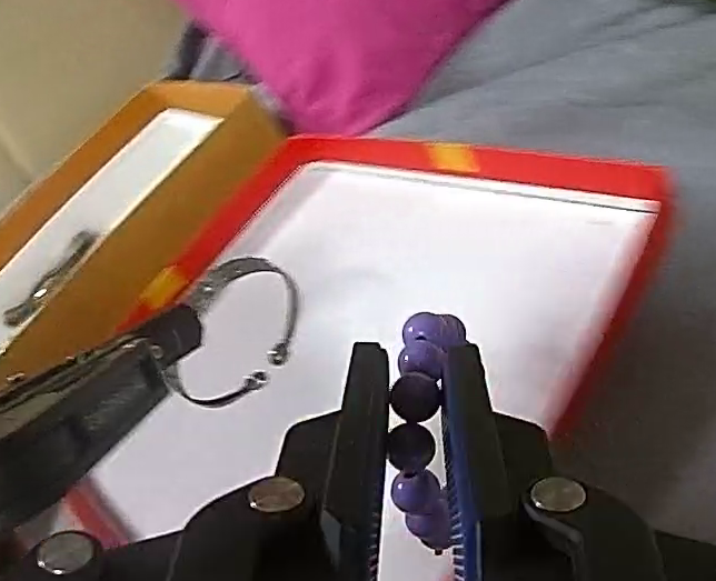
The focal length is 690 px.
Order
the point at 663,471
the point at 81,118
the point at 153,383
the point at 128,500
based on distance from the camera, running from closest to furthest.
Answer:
the point at 153,383
the point at 663,471
the point at 128,500
the point at 81,118

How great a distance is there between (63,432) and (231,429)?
18.6 cm

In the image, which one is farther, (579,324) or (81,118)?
(81,118)

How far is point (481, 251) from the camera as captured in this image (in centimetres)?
32.9

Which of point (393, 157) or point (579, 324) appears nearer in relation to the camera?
point (579, 324)

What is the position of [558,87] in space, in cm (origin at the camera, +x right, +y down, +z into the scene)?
(12.3, -12.3, 39.1)

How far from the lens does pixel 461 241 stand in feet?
1.119

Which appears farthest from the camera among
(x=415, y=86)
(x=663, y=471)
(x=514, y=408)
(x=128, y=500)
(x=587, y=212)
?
(x=415, y=86)

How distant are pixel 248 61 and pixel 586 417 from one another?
373mm

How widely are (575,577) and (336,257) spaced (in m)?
0.322

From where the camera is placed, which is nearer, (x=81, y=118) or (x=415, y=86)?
(x=415, y=86)

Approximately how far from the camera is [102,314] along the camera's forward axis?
0.424 meters

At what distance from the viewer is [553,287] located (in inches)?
11.53

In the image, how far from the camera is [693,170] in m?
0.309

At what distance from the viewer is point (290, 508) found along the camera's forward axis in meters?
0.079

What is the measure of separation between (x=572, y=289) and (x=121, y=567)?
0.246m

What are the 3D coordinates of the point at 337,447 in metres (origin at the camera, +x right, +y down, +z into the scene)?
(-0.003, 0.022, 0.093)

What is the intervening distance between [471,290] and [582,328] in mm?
61

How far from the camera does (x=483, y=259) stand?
12.76 inches

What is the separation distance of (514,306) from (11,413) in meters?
0.214

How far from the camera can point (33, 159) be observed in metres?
0.589

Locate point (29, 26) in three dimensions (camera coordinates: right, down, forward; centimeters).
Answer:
(-33.9, -25.3, 59.7)

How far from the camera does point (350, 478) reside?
8.7cm
